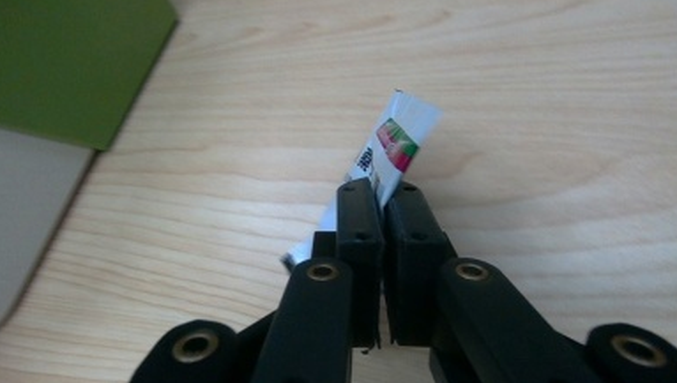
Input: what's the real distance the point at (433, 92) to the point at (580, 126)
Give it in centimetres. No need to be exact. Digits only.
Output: 6
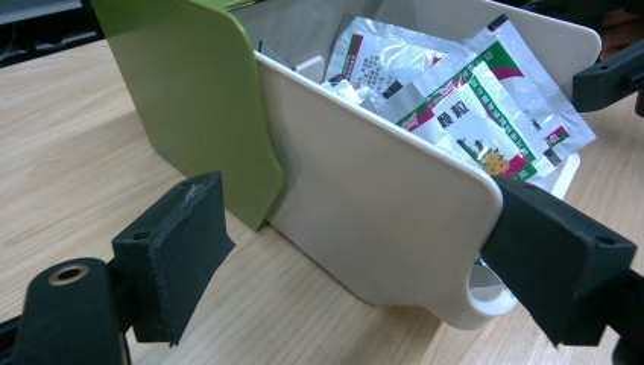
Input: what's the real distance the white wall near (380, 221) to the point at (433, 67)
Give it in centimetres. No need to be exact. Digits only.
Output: 9
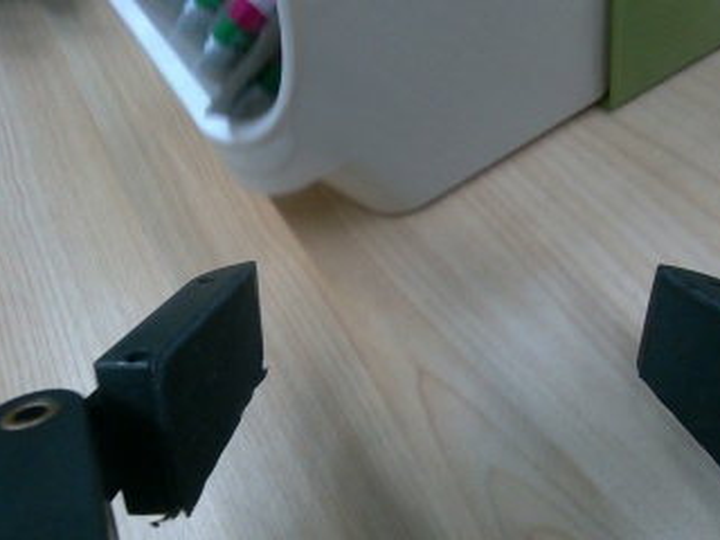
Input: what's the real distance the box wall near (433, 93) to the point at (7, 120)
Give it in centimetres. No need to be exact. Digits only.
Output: 19
